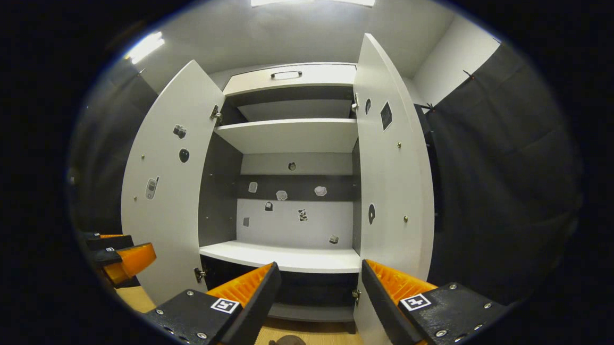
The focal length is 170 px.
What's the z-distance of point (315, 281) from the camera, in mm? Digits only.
568
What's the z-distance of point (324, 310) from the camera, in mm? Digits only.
337
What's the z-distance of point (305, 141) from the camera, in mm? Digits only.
646
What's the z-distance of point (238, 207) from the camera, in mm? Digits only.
724
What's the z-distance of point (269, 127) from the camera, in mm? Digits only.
531
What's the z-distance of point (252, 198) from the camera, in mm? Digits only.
731
